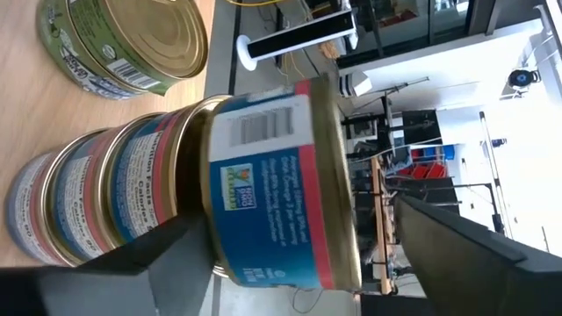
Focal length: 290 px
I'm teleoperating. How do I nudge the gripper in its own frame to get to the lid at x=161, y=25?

The move is 9.3 cm left, 7.2 cm up and 10.8 cm forward.

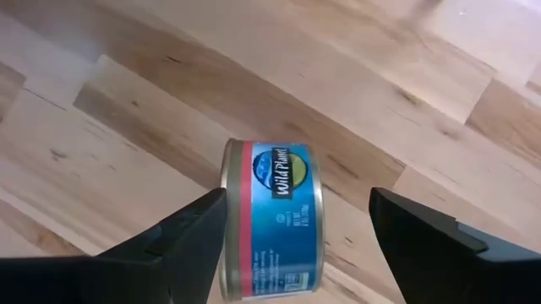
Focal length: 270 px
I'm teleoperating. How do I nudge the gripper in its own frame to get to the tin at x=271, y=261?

The move is 1.3 cm left, 2.4 cm down and 0.8 cm back.

